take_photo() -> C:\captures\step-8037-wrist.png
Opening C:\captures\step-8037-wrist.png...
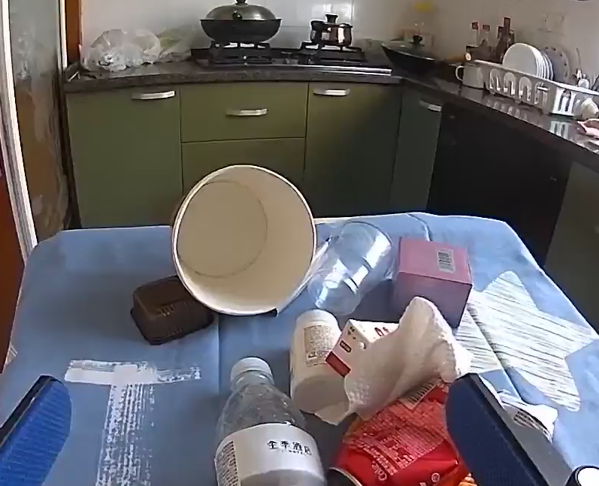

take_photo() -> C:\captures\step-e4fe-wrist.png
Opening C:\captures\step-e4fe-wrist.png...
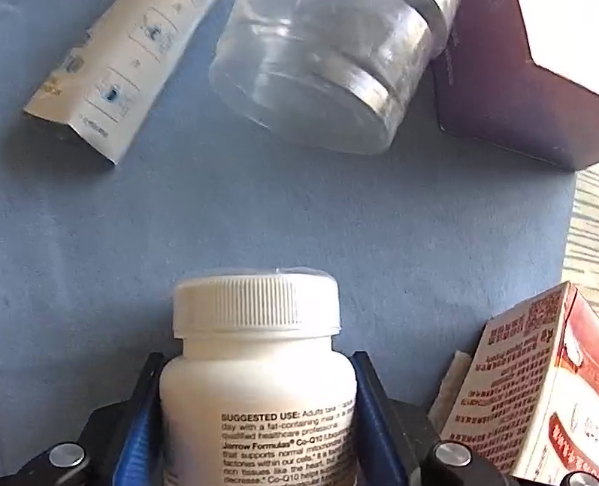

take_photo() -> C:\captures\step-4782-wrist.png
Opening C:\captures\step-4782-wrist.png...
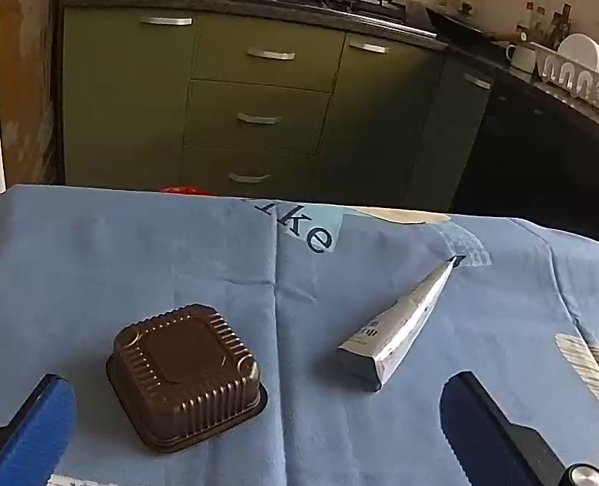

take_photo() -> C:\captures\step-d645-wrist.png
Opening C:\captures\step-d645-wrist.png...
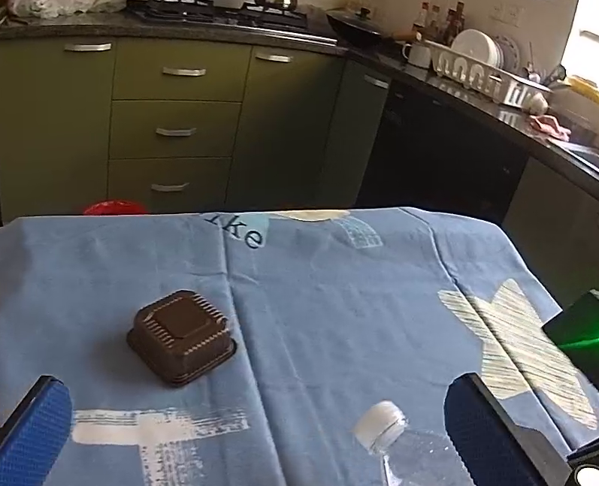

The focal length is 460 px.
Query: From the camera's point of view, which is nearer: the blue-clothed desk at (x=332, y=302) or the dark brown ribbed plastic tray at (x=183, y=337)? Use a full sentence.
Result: Of the blue-clothed desk at (x=332, y=302) and the dark brown ribbed plastic tray at (x=183, y=337), the lower depth value goes to the dark brown ribbed plastic tray.
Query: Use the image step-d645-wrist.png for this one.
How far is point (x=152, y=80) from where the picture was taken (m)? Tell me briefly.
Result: Looking through the camera, point (x=152, y=80) is about 1.41 metres away.
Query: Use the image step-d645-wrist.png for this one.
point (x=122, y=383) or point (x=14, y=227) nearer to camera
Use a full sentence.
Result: Weighing point (x=122, y=383) against point (x=14, y=227) for camera distance, the nearer is point (x=122, y=383).
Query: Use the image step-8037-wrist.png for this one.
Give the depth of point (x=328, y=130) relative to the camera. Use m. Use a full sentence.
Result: From where the picture was taken, point (x=328, y=130) is about 1.75 metres away.
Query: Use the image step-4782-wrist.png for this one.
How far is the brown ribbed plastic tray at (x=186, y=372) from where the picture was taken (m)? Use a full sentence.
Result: The z-distance from the camera to the brown ribbed plastic tray at (x=186, y=372) is 0.20 metres.
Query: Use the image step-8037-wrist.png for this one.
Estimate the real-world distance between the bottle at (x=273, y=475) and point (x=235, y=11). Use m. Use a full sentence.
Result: Measured point to point, the bottle at (x=273, y=475) and point (x=235, y=11) are 1.72 metres apart.
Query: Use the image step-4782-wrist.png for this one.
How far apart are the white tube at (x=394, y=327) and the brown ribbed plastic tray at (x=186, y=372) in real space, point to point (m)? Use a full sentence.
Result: In the real scene, the white tube at (x=394, y=327) and the brown ribbed plastic tray at (x=186, y=372) are separated by 0.13 metres, point to point.
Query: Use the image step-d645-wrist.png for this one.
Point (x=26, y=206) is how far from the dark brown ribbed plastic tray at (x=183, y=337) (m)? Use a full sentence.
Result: Taking depth into account, the dark brown ribbed plastic tray at (x=183, y=337) and point (x=26, y=206) are 1.41 metres apart.
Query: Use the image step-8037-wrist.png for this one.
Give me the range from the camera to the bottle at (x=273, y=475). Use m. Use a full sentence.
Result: Measured from the camera, the bottle at (x=273, y=475) is 0.23 metres away.
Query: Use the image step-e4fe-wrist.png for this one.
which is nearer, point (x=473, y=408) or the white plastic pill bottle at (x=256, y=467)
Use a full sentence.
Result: Comparing how far point (x=473, y=408) and the white plastic pill bottle at (x=256, y=467) are from the camera, the nearer is the white plastic pill bottle at (x=256, y=467).
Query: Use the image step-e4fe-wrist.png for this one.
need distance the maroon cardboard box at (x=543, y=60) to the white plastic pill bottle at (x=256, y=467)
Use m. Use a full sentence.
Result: In the real scene, the maroon cardboard box at (x=543, y=60) and the white plastic pill bottle at (x=256, y=467) are separated by 0.12 metres, point to point.
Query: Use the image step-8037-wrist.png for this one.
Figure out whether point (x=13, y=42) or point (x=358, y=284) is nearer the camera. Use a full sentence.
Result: Weighing point (x=358, y=284) against point (x=13, y=42) for camera distance, the nearer is point (x=358, y=284).
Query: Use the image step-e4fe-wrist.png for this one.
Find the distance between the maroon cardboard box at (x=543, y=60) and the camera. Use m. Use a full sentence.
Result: Measured from the camera, the maroon cardboard box at (x=543, y=60) is 0.11 metres away.
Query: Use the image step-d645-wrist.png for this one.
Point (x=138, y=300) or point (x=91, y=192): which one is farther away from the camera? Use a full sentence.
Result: Measured from the camera, the farther of point (x=138, y=300) and point (x=91, y=192) is point (x=91, y=192).
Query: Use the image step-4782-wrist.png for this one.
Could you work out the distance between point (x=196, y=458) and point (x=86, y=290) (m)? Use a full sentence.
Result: The real-world distance between point (x=196, y=458) and point (x=86, y=290) is approximately 0.13 metres.
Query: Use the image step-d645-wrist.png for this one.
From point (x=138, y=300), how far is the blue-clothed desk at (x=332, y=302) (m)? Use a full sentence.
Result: The vector from point (x=138, y=300) to the blue-clothed desk at (x=332, y=302) has a length of 0.18 metres.
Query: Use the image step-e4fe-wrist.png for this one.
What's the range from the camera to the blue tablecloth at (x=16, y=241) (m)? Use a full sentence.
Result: The distance between the lens and the blue tablecloth at (x=16, y=241) is 0.12 metres.
